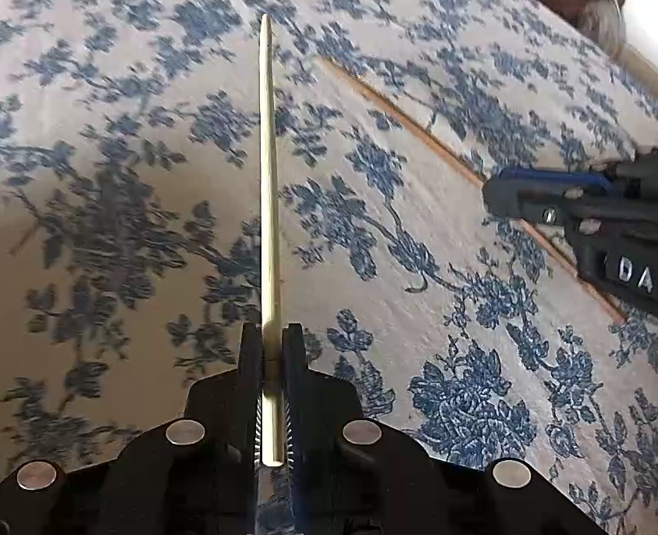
* **the spot at pixel (627, 60) camera range (cm):** 143.6
* **the spot at pixel (495, 436) camera range (cm):** 17.6
* **the spot at pixel (542, 18) camera range (cm):** 40.3
* **the spot at pixel (264, 111) camera range (cm):** 17.6
* **the spot at pixel (323, 202) camera range (cm):** 22.7
* **the spot at pixel (337, 434) camera range (cm):** 7.9
* **measured depth of the spot at pixel (16, 411) (cm):** 14.9
